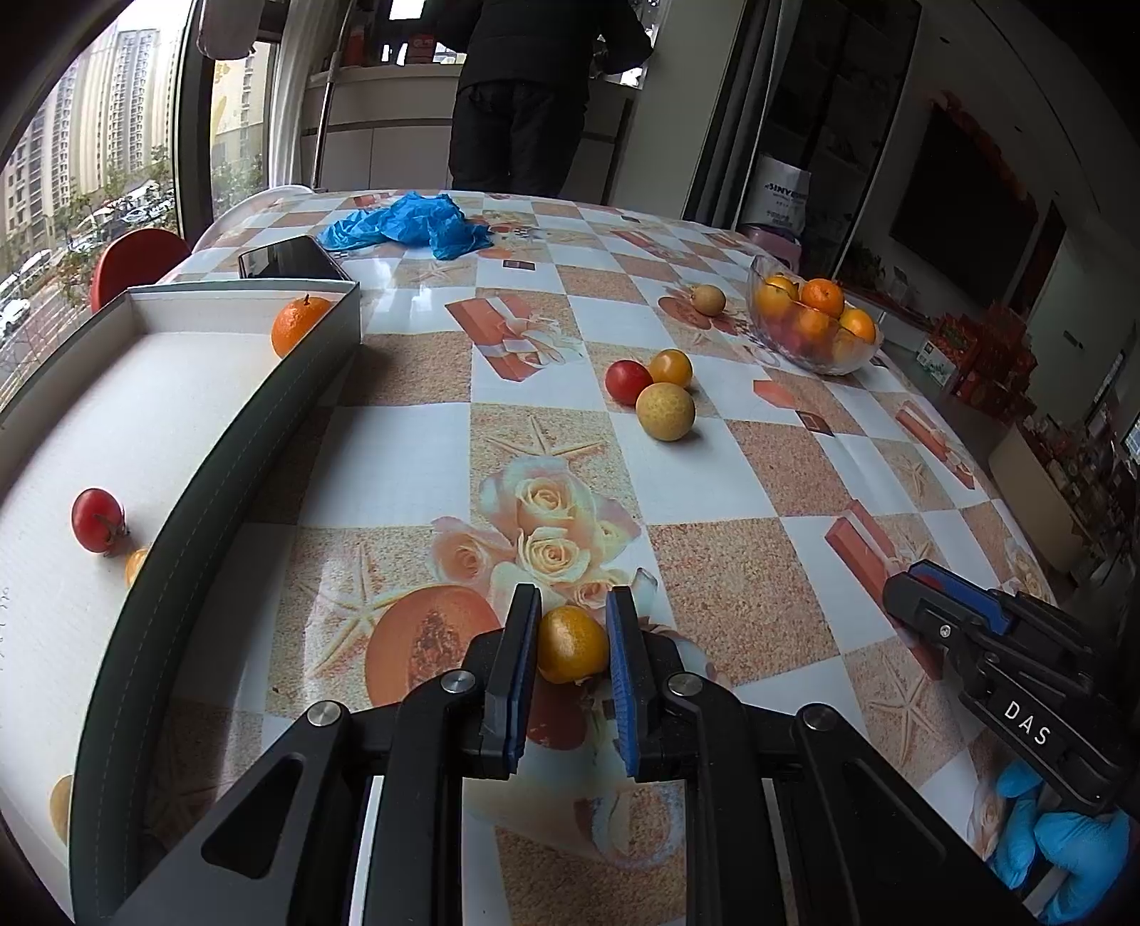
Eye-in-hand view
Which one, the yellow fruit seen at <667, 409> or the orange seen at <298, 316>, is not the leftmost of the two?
the yellow fruit

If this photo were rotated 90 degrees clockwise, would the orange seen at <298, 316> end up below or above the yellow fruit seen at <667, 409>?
above

